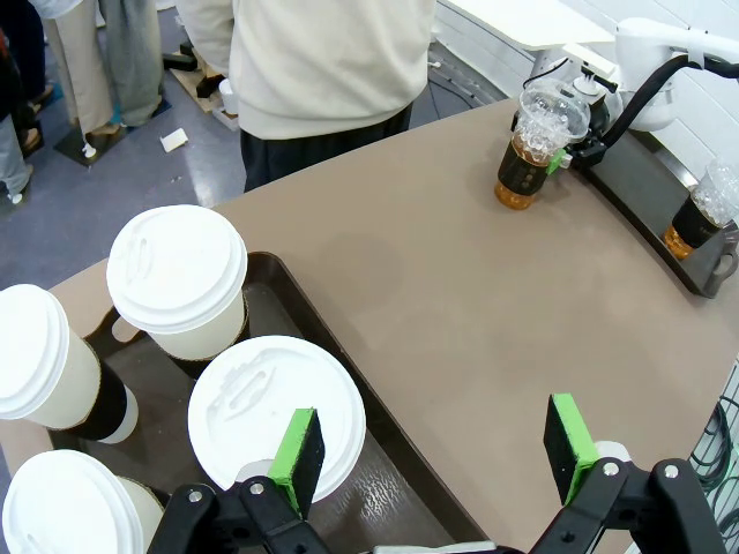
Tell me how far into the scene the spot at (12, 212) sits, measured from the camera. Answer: 1.395 m.
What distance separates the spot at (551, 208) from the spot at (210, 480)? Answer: 0.526 m.
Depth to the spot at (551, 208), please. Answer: 0.539 m.
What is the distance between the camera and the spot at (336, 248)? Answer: 0.458 m.
